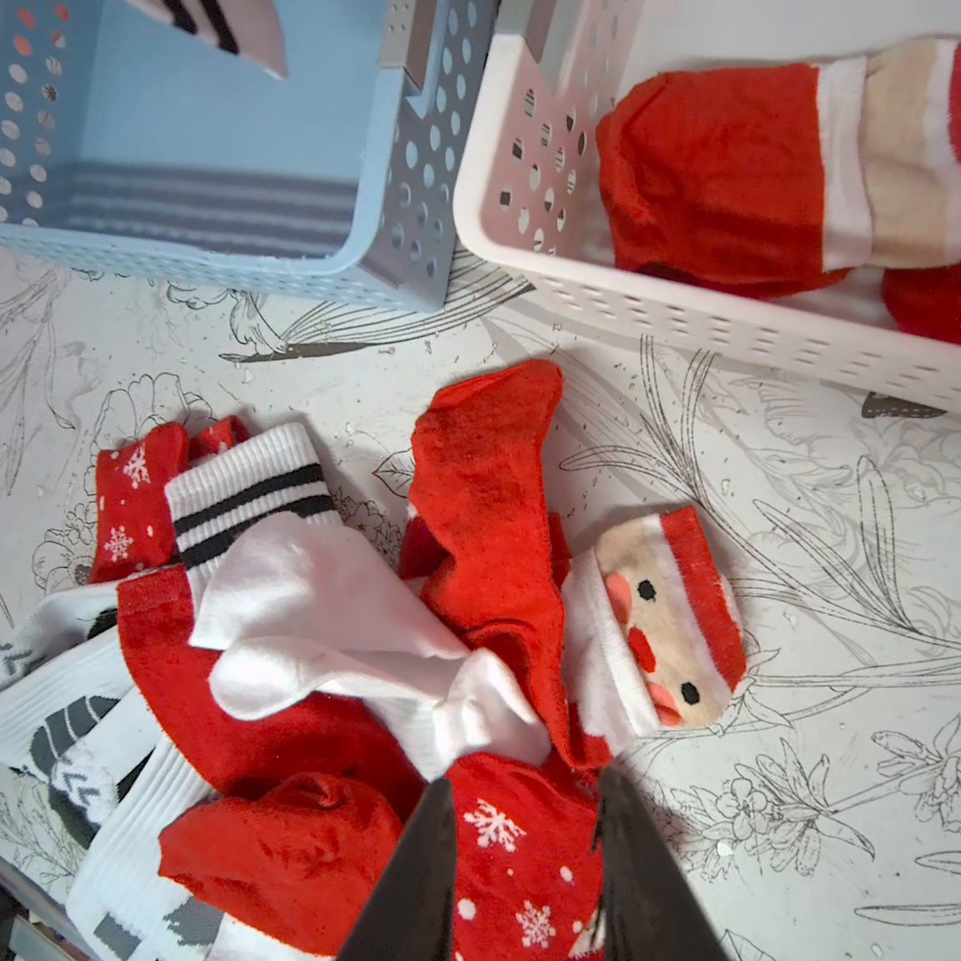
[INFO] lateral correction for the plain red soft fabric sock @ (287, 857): 8.8cm left
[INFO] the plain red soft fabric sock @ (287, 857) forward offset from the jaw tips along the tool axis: 6.5cm
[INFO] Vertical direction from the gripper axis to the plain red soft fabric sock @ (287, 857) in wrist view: down
